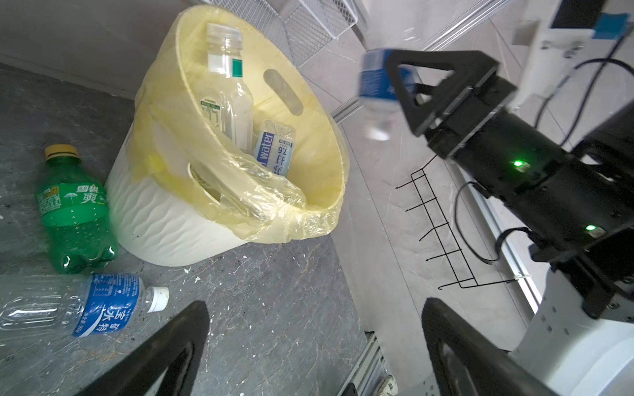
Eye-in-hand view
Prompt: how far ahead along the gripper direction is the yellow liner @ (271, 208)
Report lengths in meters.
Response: Around 0.105 m forward.

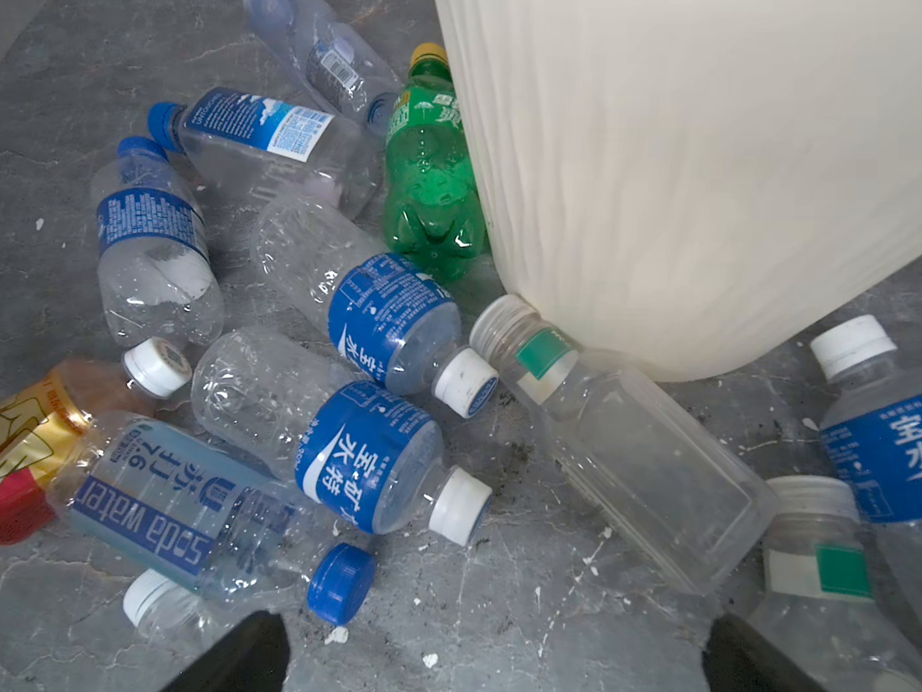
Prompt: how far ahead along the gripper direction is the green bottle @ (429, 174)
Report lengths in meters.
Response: Around 0.216 m forward.

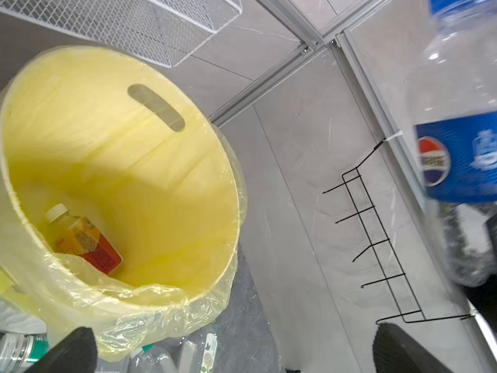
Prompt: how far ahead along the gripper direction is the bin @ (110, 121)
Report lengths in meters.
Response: Around 0.335 m forward.

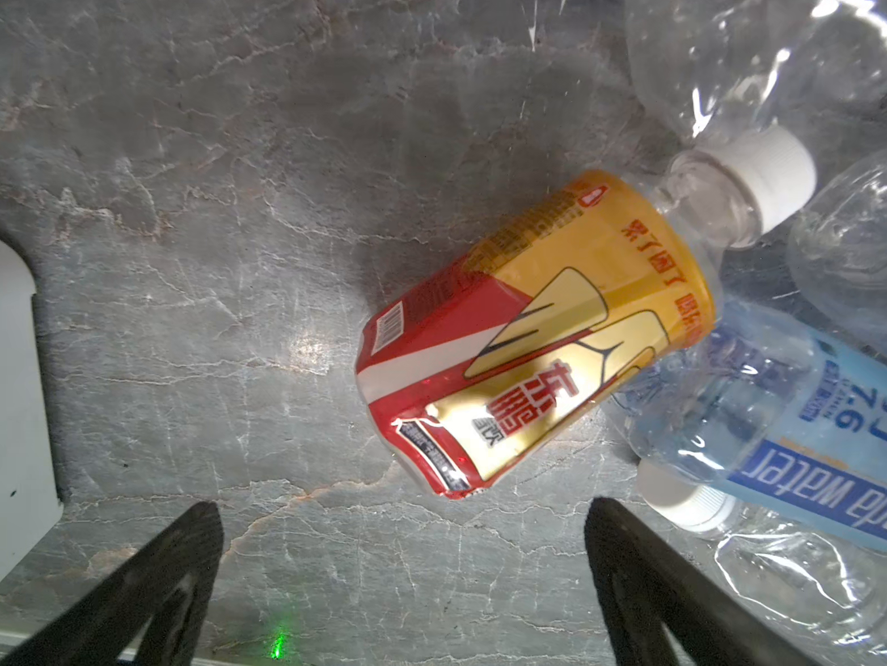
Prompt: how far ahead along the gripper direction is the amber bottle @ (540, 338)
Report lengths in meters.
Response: Around 0.026 m forward.

